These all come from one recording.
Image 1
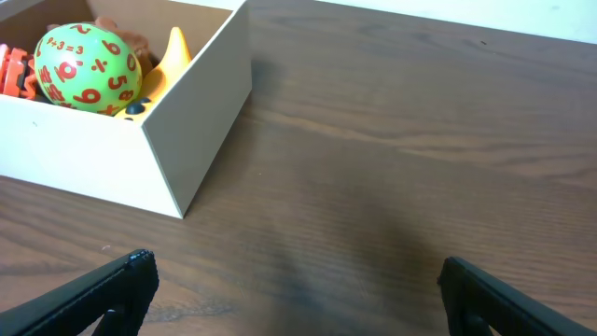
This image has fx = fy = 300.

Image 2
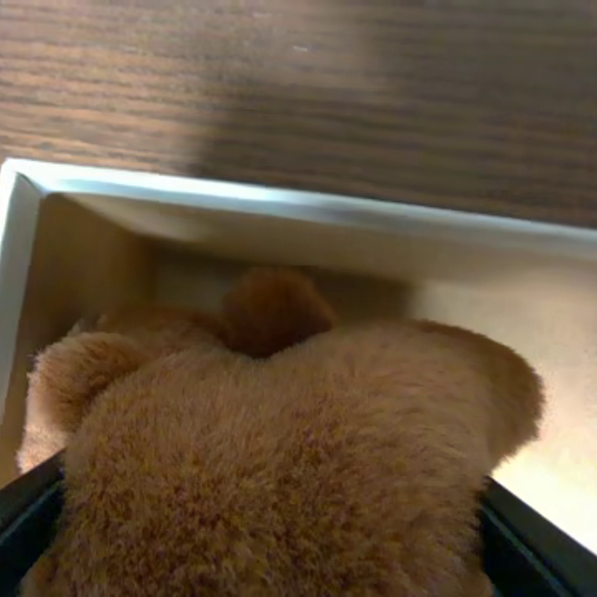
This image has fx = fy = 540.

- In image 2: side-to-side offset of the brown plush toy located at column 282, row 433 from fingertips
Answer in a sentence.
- For the fingers to line up with the brown plush toy located at column 282, row 433, the hand should shift 0.3 cm right.
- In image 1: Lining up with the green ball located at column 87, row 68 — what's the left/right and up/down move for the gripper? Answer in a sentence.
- Depth aside, aligning with the green ball located at column 87, row 68 needs a move of 13.6 cm left and 4.8 cm up.
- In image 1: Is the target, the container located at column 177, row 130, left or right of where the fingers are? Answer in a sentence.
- For alignment with the container located at column 177, row 130, the direction of travel is left.
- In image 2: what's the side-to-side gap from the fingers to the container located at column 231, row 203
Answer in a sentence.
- The left/right displacement of the container located at column 231, row 203 relative to the tool tip is 0.5 cm left.
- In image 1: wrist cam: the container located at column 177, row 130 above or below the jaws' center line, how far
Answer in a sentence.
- For the arm to point straight at the container located at column 177, row 130, its up/down shift in the gripper's own frame is 0.8 cm up.
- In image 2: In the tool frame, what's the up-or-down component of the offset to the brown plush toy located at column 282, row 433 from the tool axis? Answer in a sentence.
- Seen from the wrist camera, the brown plush toy located at column 282, row 433 sits off the gripper axis vertically, at 2.3 cm up.
